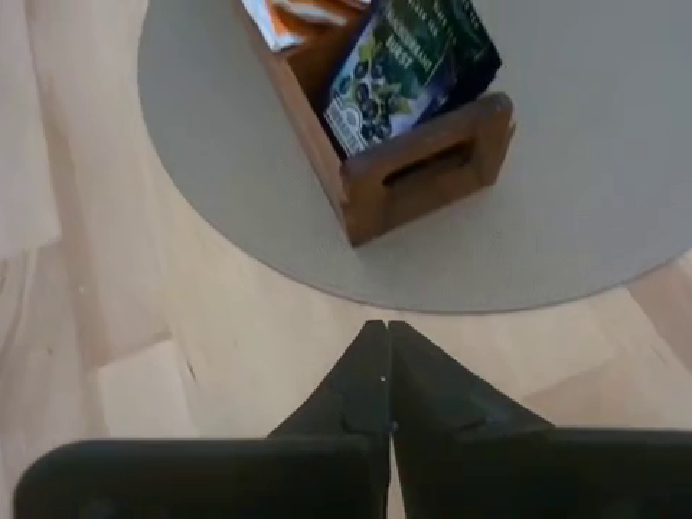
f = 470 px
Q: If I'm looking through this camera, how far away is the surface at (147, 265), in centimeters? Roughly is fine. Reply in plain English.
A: The surface at (147, 265) sits 24cm from the camera.
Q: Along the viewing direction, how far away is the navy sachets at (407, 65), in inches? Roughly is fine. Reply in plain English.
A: In camera coordinates, the navy sachets at (407, 65) has a depth of 7in.
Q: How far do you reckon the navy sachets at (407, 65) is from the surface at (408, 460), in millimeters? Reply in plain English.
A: Going straight from the navy sachets at (407, 65) to the surface at (408, 460) covers 155mm.
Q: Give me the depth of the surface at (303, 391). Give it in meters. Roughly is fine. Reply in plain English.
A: The depth of the surface at (303, 391) is 0.21m.
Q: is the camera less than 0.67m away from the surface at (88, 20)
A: Yes
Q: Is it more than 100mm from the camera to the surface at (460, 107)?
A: Yes
